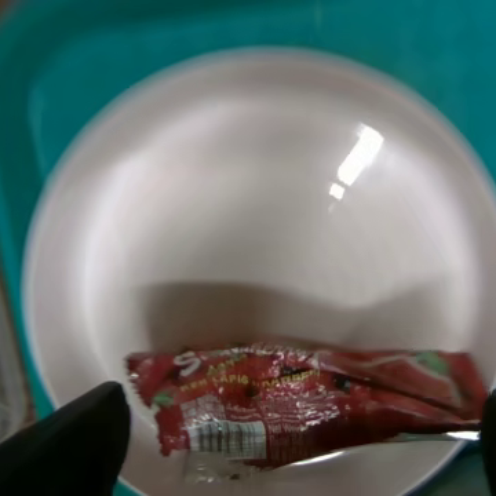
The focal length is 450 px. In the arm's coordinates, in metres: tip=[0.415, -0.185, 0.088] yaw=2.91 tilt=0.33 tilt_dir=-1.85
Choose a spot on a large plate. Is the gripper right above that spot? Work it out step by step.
Large plate: pixel (270, 204)
Going straight down, the gripper lands at: (300, 303)
Error right in the image ≈ -0.012 m
Error up in the image ≈ 0.041 m
Image right, in the arm's axes = (cos(yaw), sin(yaw)) = (cos(2.91), sin(2.91)) = (-0.973, 0.230)
Image up, in the arm's axes = (-sin(yaw), cos(yaw)) = (-0.230, -0.973)
Move = error right × image right + error up × image up = -0.012 × (-0.973, 0.230) + 0.041 × (-0.230, -0.973) = (0.002, -0.043) m
New position = tip + move = (0.415, -0.185) + (0.002, -0.043) = (0.417, -0.228) m
Distance to move = √(0.002² + (-0.043)²) = 0.043 m
Lined up (within 0.02 m)? 0.043 ≥ 0.02, so no
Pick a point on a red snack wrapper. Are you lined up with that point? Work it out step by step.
Red snack wrapper: pixel (265, 404)
Going straight down, the gripper lands at: (300, 303)
Error right in the image ≈ -0.013 m
Error up in the image ≈ -0.036 m
Image right, in the arm's axes = (cos(yaw), sin(yaw)) = (cos(2.91), sin(2.91)) = (-0.973, 0.230)
Image up, in the arm's axes = (-sin(yaw), cos(yaw)) = (-0.230, -0.973)
Move = error right × image right + error up × image up = -0.013 × (-0.973, 0.230) + (-0.036) × (-0.230, -0.973) = (0.021, 0.032) m
New position = tip + move = (0.415, -0.185) + (0.021, 0.032) = (0.436, -0.153) m
Distance to move = √(0.021² + 0.032²) = 0.038 m
Lined up (within 0.02 m)? 0.038 ≥ 0.02, so no
